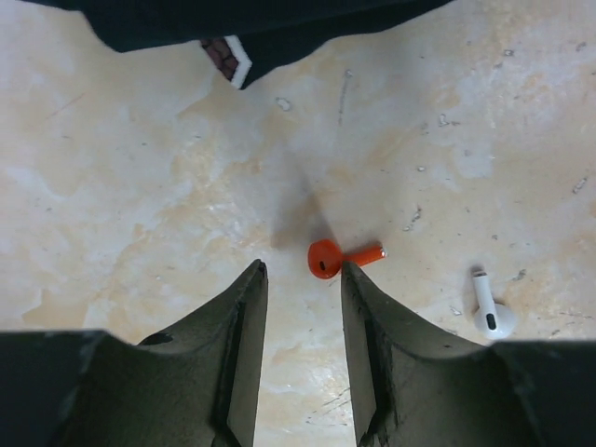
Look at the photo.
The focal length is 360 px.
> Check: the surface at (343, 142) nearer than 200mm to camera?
yes
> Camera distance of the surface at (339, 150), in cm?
About 14.0cm from the camera.
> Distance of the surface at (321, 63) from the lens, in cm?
Roughly 12.7cm.
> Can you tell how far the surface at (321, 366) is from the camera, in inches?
That's 7.5in.
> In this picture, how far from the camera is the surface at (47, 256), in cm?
Maybe 17.7cm.
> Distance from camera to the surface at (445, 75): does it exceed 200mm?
no
